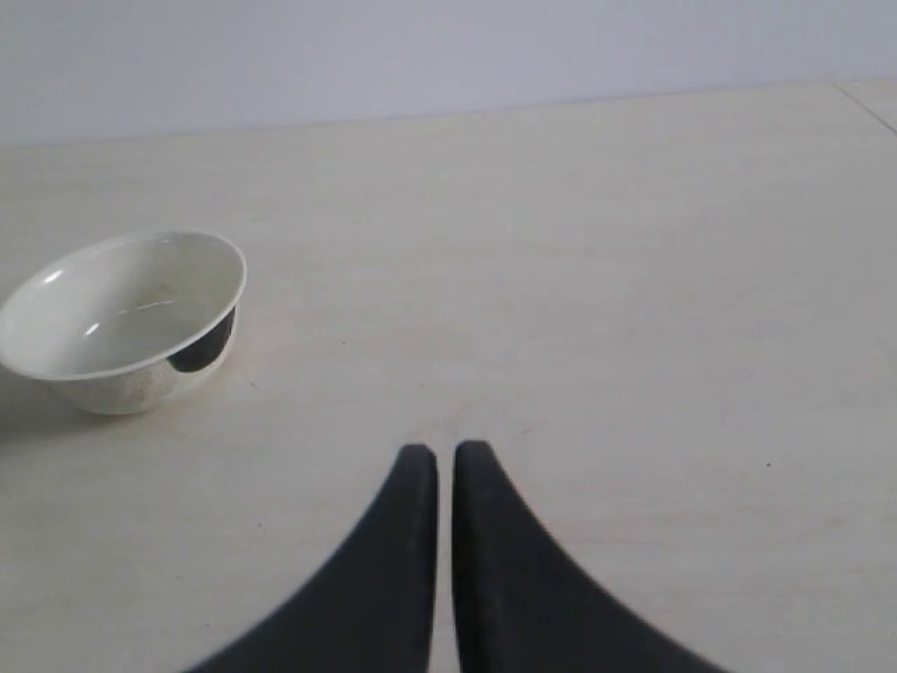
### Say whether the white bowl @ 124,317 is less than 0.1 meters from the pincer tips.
Nope

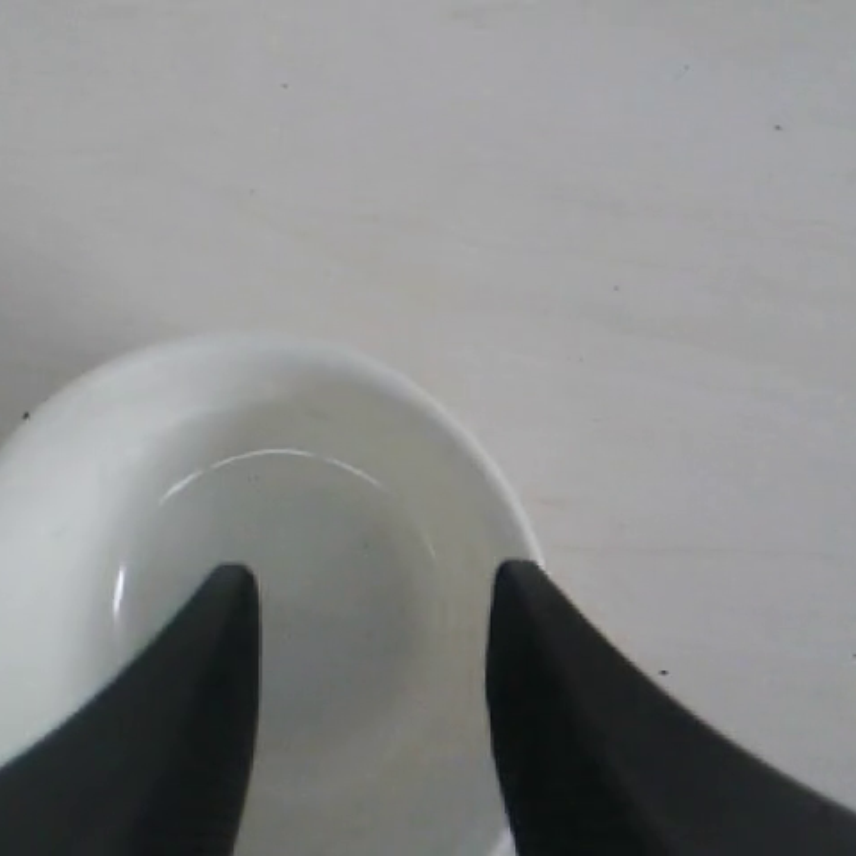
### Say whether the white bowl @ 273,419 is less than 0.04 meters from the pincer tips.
Nope

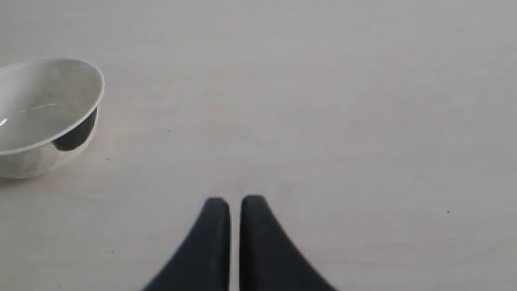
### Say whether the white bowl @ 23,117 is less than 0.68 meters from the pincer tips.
Yep

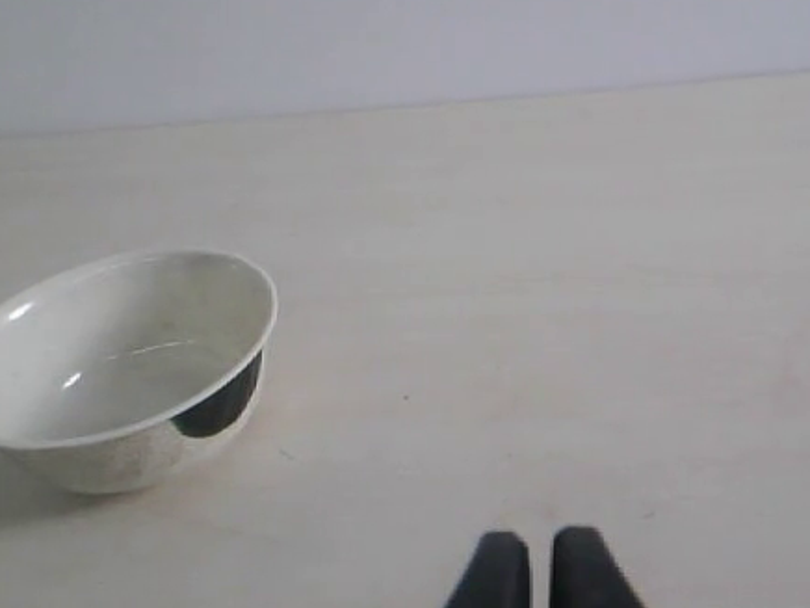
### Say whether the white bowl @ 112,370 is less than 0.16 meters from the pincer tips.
Nope

